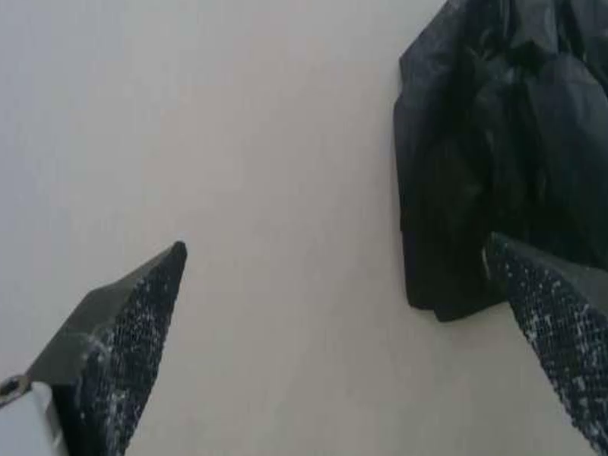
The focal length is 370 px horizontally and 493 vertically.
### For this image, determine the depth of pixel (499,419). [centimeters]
54.9 cm

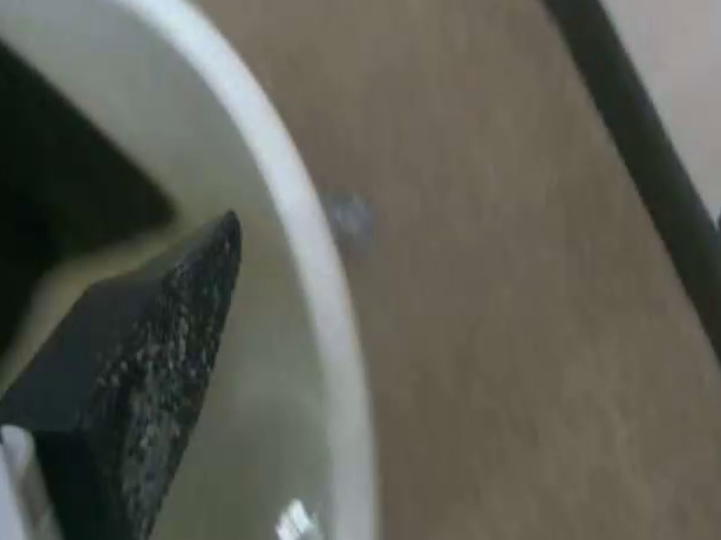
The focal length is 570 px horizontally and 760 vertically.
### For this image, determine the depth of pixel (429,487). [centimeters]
38.1 cm

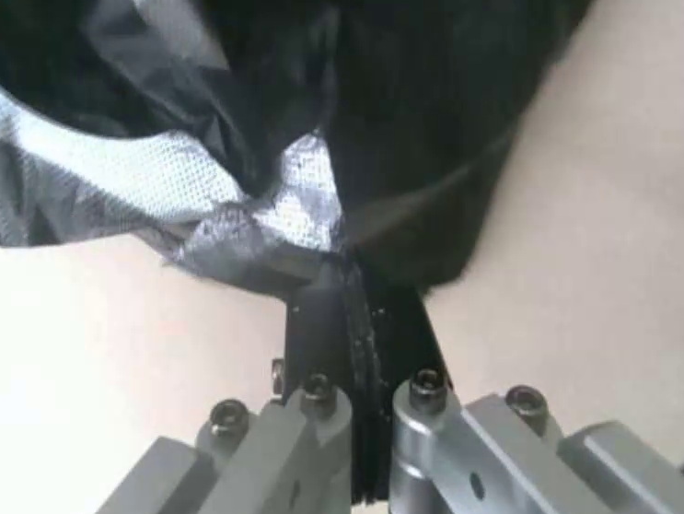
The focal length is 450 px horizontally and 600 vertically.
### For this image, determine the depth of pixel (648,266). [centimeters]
33.6 cm

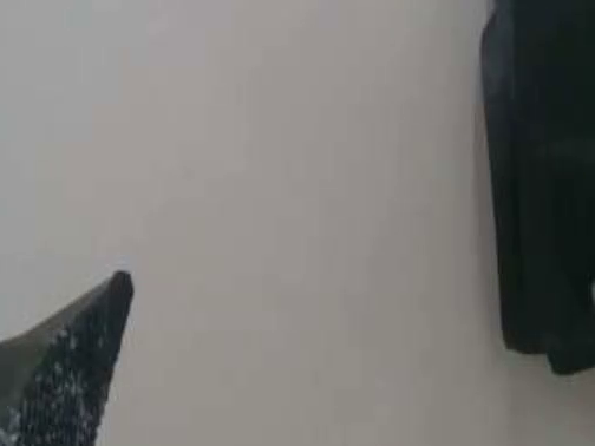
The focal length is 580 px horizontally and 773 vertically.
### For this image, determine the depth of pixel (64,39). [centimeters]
48.9 cm

